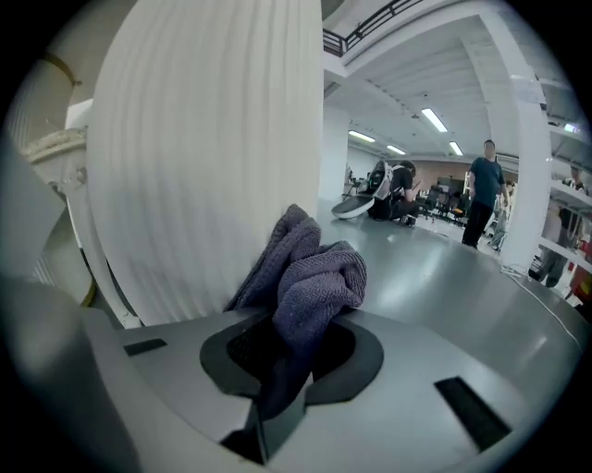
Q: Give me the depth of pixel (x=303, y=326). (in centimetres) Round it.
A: 7 centimetres
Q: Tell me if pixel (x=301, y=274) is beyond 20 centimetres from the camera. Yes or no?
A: No
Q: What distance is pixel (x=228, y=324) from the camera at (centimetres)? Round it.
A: 6 centimetres
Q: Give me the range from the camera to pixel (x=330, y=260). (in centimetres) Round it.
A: 9 centimetres
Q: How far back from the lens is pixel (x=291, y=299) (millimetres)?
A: 73 millimetres
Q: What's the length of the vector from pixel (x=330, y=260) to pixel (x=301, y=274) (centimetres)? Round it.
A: 2 centimetres
